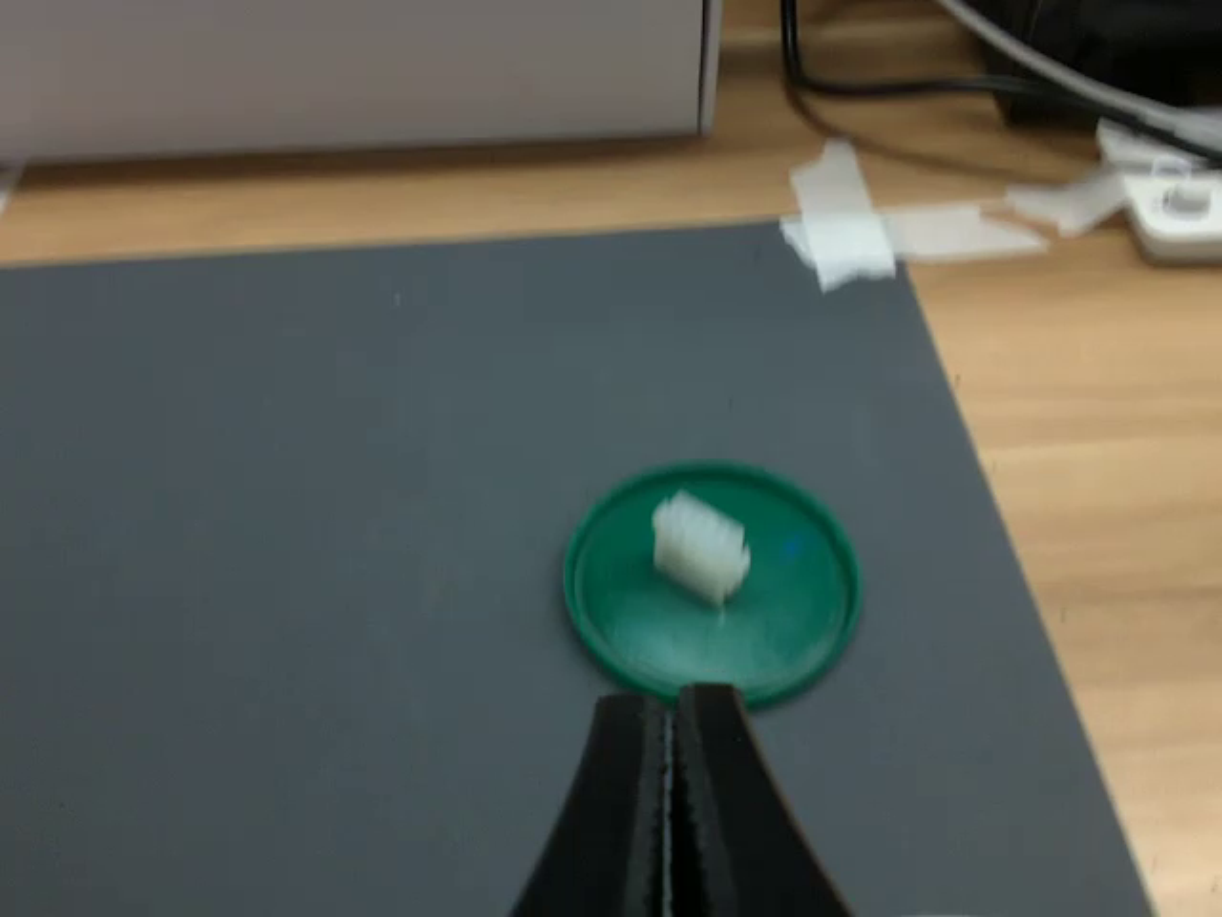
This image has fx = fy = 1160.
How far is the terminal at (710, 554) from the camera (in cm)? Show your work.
Actual span: about 3.2 cm
Opposite edges: (651, 519), (745, 575)
Span in the image = sqrt((745 - 651)^2 + (575 - 519)^2) = 109 px
Distance from the camera = focal length * actual span / span in the image = 1160 * 3.2 / 109 = 34.1 cm
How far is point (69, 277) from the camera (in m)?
0.471
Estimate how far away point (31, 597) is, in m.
0.360
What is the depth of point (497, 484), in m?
0.382
